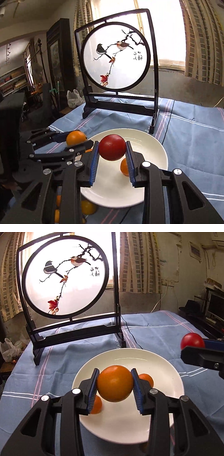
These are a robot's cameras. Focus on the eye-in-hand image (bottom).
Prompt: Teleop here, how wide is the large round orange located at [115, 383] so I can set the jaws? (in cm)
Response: Probably around 3.5 cm.

